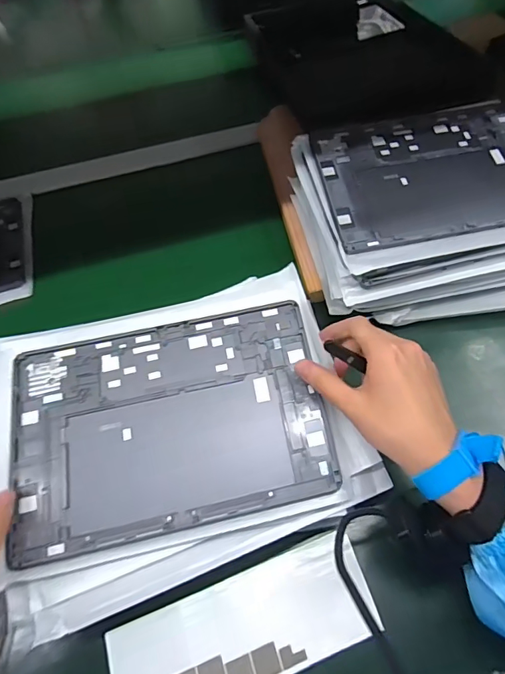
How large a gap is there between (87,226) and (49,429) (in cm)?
44.4

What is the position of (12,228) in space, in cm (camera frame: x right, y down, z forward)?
(-33.5, -15.6, 66.2)

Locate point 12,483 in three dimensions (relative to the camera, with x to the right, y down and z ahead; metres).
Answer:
(-0.185, 0.111, 0.393)

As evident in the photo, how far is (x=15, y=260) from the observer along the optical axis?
0.632 metres

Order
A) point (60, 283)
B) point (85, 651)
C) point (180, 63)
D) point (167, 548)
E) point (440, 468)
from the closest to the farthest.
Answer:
point (440, 468)
point (167, 548)
point (85, 651)
point (60, 283)
point (180, 63)

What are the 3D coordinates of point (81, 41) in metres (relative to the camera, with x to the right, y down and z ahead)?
(-0.428, -0.746, 1.115)

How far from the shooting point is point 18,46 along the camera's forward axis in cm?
107.7

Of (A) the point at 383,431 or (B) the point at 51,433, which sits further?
(B) the point at 51,433

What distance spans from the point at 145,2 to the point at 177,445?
49.68 inches

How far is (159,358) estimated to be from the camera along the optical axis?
424 mm

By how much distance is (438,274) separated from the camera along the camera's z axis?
0.469 metres

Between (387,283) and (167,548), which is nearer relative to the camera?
(167,548)

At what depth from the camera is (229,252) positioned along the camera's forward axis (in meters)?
0.853

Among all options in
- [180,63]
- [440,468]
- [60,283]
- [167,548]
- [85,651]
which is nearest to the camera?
[440,468]

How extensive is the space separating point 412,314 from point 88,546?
0.369 meters

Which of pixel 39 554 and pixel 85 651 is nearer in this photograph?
pixel 39 554

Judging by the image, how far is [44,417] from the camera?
0.411 metres

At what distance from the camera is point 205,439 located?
0.401 meters

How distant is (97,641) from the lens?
42.5cm

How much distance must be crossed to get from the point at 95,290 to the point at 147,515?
0.499 m

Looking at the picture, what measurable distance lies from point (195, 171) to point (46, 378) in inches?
19.55

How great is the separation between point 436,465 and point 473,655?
7.17 inches

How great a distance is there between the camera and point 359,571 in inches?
16.59
